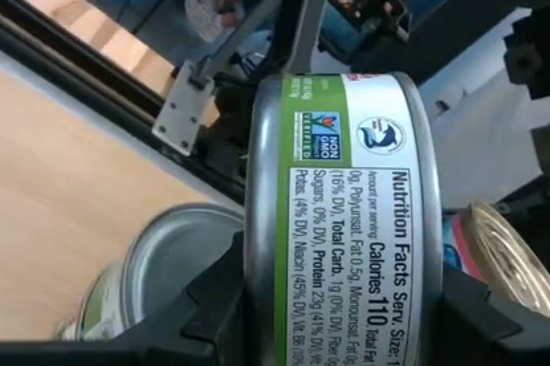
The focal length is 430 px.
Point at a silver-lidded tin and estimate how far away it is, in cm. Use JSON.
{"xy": [342, 247], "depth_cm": 7.0}
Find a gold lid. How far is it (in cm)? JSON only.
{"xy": [512, 271], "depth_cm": 19.0}
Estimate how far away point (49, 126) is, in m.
0.214
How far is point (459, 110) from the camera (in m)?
2.996
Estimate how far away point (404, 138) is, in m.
0.078
